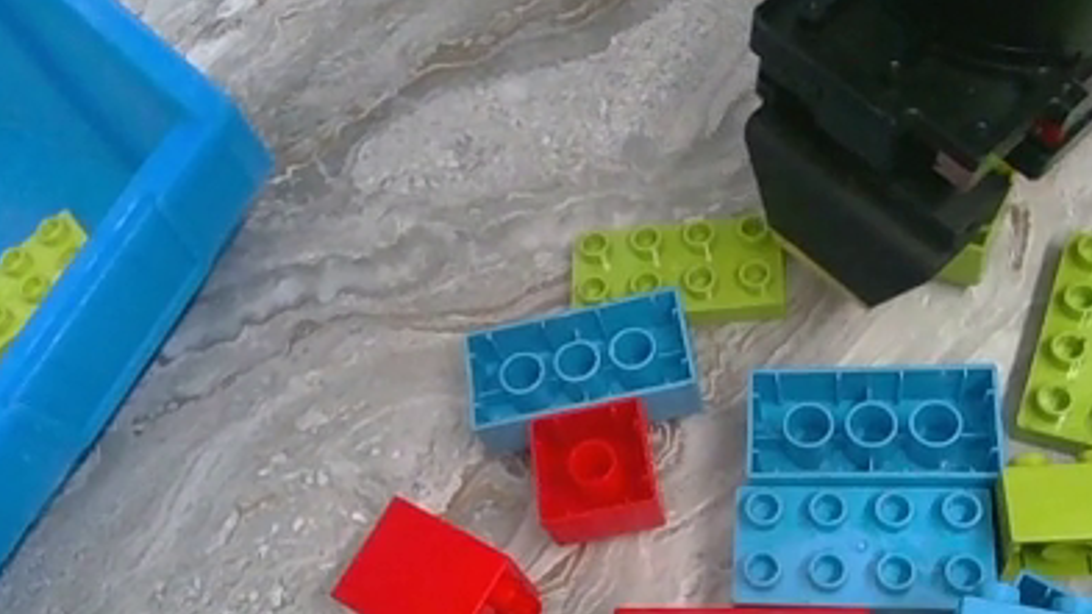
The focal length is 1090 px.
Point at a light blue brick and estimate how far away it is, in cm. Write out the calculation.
Position in the image: (629, 348)
Opposite edges: (469, 396), (690, 350)
Span in pixels = sqrt((690 - 469)^2 + (396 - 350)^2) = 226 px
True span ≈ 6.4 cm
Depth = focal length * true span / span in pixels = 1090 * 6.4 / 226 = 30.9 cm
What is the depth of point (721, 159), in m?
0.355
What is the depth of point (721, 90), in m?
0.366
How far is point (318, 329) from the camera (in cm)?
36.0
